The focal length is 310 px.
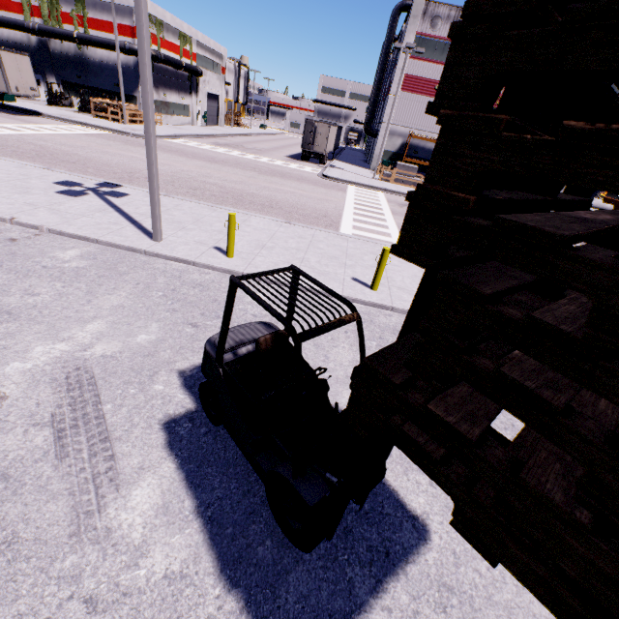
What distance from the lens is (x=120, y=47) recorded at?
1244 inches

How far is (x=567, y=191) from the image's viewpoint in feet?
6.73

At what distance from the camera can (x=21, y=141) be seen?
55.9ft

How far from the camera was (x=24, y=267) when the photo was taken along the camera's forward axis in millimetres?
6555

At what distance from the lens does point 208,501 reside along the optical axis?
3385mm

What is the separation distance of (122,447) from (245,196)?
14.1m

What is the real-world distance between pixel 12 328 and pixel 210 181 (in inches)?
563

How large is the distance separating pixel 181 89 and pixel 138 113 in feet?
40.4

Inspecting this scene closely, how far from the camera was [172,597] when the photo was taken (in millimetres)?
2691

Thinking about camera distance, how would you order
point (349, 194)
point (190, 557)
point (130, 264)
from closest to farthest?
point (190, 557) < point (130, 264) < point (349, 194)

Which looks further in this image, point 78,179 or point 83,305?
point 78,179

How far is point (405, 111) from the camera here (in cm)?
3312

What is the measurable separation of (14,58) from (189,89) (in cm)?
2335

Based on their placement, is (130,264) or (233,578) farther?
(130,264)

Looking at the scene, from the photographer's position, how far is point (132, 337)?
536cm

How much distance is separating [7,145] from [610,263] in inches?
923

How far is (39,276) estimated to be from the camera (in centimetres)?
638

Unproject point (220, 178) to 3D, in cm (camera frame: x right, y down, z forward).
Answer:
(-530, -777, 1834)

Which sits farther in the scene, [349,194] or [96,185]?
[349,194]

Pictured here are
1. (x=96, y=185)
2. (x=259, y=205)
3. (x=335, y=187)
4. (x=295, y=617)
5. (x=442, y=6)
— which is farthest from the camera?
(x=442, y=6)

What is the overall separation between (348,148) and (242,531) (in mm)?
76663

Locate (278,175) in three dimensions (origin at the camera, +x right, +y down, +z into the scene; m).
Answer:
(-2.33, -9.93, 22.95)

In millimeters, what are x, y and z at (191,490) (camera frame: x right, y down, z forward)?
(-1318, 2018, 3443)
